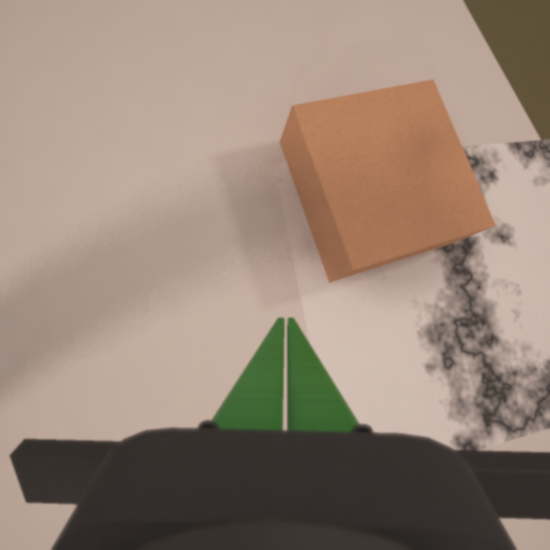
Along the line the hand is pointing, how far ahead of the fingertips does the box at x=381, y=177 lie? Use cm. Number only. -> 16
From the jaws, how far left or right is the box? Use cm. Number only. Use signs: + is left. -> -8
From the fingertips, how far forward (along the gripper axis) is the surface at x=350, y=302? Use cm. Number only. -> 15
